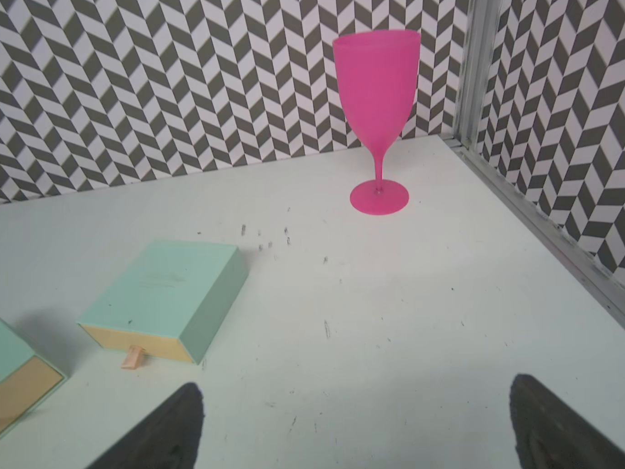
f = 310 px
Operator: Vertically, in the gripper's view, how far is the pink goblet from the jaws' center line, in cm? A rough figure will do. Reply in plain English.
Robot: Nudge it 5 cm up.
Operator: Does the end effector have to travel left to line up with the pink goblet? Write 1 for yes and 0 for no.
Robot: 0
Operator: Which way, and how far, should the hand shift sideways to be centered on the back box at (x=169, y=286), in cm? A rough figure will do. Reply in plain English.
Robot: From here, 14 cm left.
Operator: Measured only along the gripper's pointing direction, how far away from the fingertips is the back box, in cm? A rough figure will do. Reply in plain English.
Robot: 15 cm along the approach axis.
Operator: Along the approach direction, how far is the pink goblet past the fingertips, in cm? A rough figure will do. Reply in plain English.
Robot: 25 cm forward.
